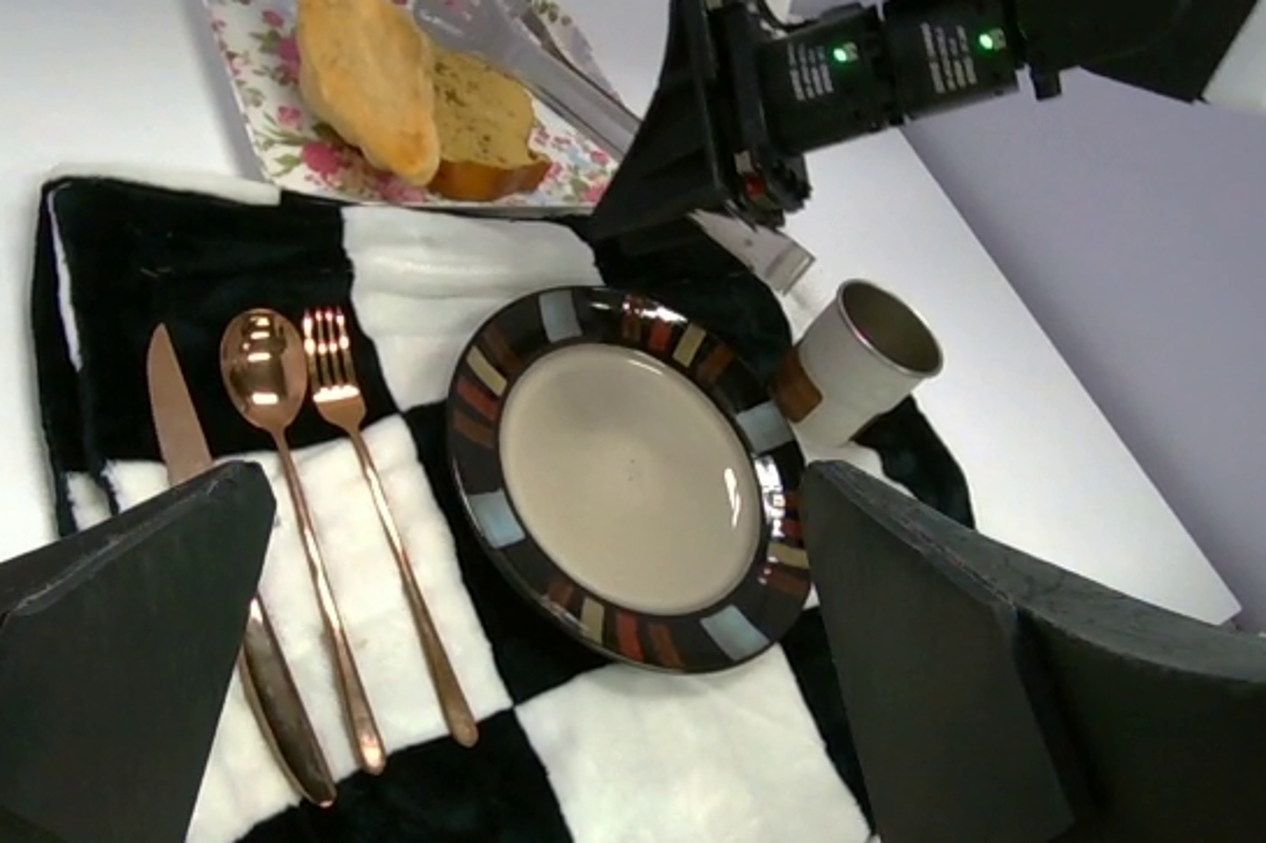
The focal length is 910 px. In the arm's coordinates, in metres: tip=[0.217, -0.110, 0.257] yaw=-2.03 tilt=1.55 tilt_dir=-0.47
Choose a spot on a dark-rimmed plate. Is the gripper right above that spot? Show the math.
Dark-rimmed plate: pixel (716, 632)
Where the gripper would land: (250, 800)
Gap right in the image ≈ 0.204 m
Gap up in the image ≈ 0.095 m
Image right, in the arm's axes = (cos(yaw), sin(yaw)) = (cos(-2.03), sin(-2.03)) = (-0.443, -0.896)
Image up, in the arm's axes = (-sin(yaw), cos(yaw)) = (0.896, -0.443)
Move = gap right · image right + gap up · image up = 0.204 · (-0.443, -0.896) + 0.095 · (0.896, -0.443) = (-0.005, -0.225) m
Target = tip + move = (0.217, -0.110) + (-0.005, -0.225) = (0.212, -0.335) m
Length of the move = √((-0.005)² + (-0.225)²) = 0.225 m
Lined up (within 0.02 m)? 0.225 ≥ 0.02, so no
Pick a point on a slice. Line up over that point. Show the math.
Slice: pixel (365, 82)
Where the gripper would land: (250, 800)
Gap right in the image ≈ -0.018 m (as if seen from straight overhead; perspective puts the point's pixel right of the landing spot)
Gap up in the image ≈ 0.369 m
Image right, in the arm's axes = (cos(yaw), sin(yaw)) = (cos(-2.03), sin(-2.03)) = (-0.443, -0.896)
Image up, in the arm's axes = (-sin(yaw), cos(yaw)) = (0.896, -0.443)
Move = gap right · image right + gap up · image up = -0.018 · (-0.443, -0.896) + 0.369 · (0.896, -0.443) = (0.339, -0.147) m
Target = tip + move = (0.217, -0.110) + (0.339, -0.147) = (0.556, -0.257) m
Length of the move = √(0.339² + (-0.147)²) = 0.369 m
Already lined up (within 0.02 m)? 0.369 ≥ 0.02, so no
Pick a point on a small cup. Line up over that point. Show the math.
Small cup: pixel (867, 354)
Where the gripper would land: (250, 800)
Gap right in the image ≈ 0.283 m
Gap up in the image ≈ 0.251 m
Image right, in the arm's axes = (cos(yaw), sin(yaw)) = (cos(-2.03), sin(-2.03)) = (-0.443, -0.896)
Image up, in the arm's axes = (-sin(yaw), cos(yaw)) = (0.896, -0.443)
Move = gap right · image right + gap up · image up = 0.283 · (-0.443, -0.896) + 0.251 · (0.896, -0.443) = (0.100, -0.365) m
Target = tip + move = (0.217, -0.110) + (0.100, -0.365) = (0.317, -0.475) m
Length of the move = √(0.100² + (-0.365)²) = 0.378 m
Already lined up (within 0.02 m)? 0.378 ≥ 0.02, so no
